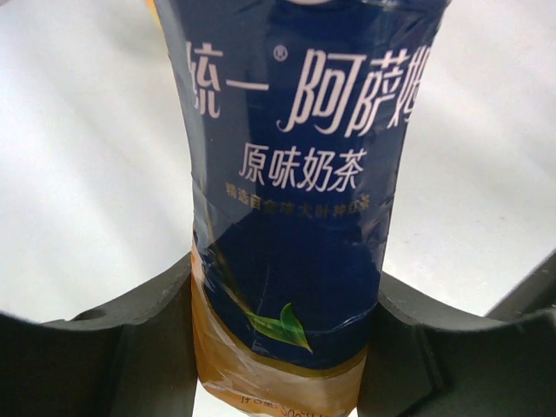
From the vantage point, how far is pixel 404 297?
9.2cm

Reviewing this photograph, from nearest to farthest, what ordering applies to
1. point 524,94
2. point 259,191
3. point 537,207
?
point 259,191 < point 537,207 < point 524,94

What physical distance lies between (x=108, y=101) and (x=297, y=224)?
1.438 feet

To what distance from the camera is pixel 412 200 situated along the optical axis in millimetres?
362

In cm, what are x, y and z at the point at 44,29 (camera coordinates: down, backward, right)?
(-24.7, -45.6, -32.1)

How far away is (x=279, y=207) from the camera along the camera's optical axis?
66 mm

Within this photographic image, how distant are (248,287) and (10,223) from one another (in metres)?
0.433

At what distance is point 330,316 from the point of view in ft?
0.113

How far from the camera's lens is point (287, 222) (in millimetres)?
68

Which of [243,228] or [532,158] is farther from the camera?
[532,158]

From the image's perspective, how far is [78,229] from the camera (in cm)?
37.9

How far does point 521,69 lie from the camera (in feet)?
1.287

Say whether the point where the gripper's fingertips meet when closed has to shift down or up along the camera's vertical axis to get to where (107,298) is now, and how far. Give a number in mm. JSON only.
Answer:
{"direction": "down", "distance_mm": 75}

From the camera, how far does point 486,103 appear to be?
385 mm

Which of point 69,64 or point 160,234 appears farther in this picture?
point 69,64

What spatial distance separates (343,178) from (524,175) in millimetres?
389

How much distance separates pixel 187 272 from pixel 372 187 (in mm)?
68

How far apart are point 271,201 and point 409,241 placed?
1.041ft

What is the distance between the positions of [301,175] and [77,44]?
51.8 centimetres

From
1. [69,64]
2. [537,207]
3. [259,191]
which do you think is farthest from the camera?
[69,64]

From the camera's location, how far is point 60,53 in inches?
17.50

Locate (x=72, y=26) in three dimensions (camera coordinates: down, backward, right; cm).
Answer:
(-25.0, -45.5, -28.2)

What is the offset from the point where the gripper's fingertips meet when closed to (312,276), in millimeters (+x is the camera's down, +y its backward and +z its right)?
(-3, 76, 9)

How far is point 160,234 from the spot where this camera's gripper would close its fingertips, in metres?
0.258

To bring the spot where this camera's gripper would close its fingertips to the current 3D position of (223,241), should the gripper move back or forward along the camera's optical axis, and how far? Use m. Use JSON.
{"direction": "back", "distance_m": 0.075}

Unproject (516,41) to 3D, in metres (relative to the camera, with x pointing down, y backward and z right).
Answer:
(-0.203, -0.402, 0.282)
